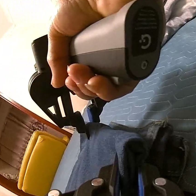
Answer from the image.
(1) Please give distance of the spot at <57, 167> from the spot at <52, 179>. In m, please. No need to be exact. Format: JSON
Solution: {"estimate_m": 0.19}
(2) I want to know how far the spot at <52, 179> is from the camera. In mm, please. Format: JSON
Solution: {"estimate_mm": 1604}
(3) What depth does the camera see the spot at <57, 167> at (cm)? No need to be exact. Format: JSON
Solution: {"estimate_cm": 166}
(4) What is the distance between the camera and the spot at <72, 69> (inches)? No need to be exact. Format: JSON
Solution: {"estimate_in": 4}
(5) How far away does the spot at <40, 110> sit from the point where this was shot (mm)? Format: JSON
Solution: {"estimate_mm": 2421}
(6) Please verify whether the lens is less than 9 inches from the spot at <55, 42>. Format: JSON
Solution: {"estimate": true}
